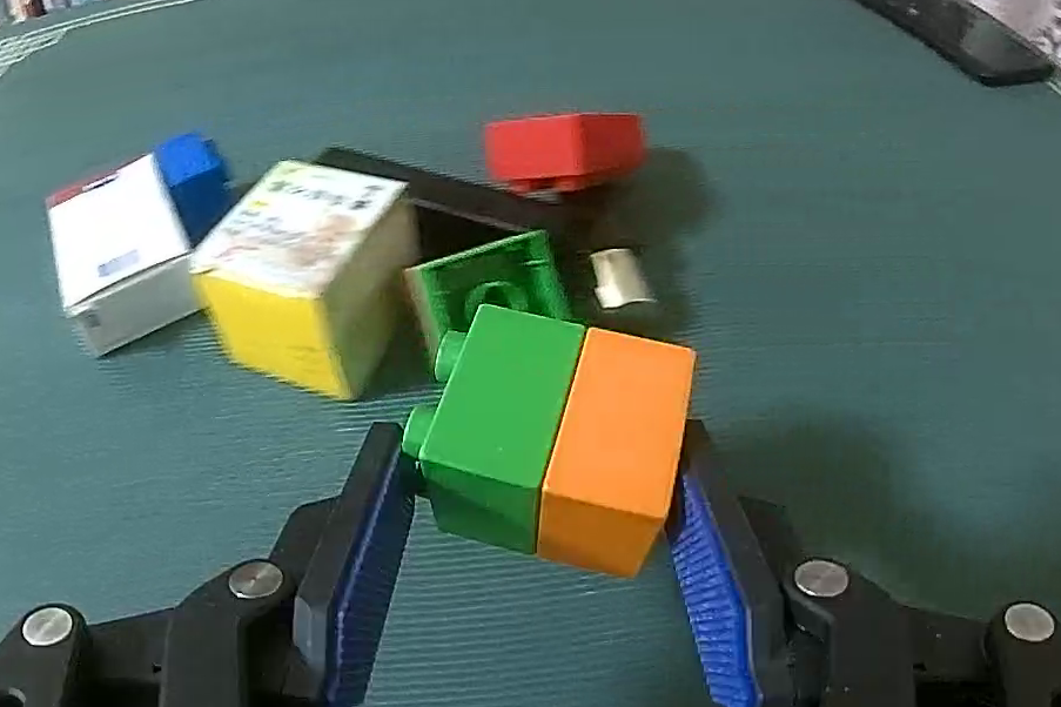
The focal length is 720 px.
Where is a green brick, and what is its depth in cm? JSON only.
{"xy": [479, 445], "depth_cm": 10.6}
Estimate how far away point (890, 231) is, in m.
0.26
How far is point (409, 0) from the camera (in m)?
0.44
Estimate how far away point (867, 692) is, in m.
0.06
